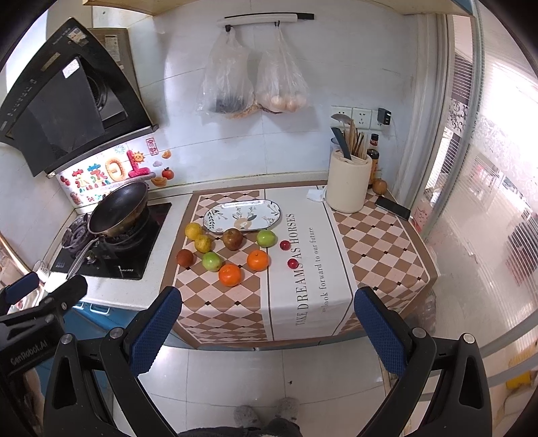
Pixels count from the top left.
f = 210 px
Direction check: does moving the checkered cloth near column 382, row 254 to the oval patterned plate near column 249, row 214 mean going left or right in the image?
left
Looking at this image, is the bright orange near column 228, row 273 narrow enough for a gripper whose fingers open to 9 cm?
yes
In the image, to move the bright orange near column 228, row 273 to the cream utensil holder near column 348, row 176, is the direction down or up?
up
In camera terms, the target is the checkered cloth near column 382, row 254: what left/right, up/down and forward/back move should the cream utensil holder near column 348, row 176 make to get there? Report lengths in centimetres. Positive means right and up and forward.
10.1, -25.7, -4.6
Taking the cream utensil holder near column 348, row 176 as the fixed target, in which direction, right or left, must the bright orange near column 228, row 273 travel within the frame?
right
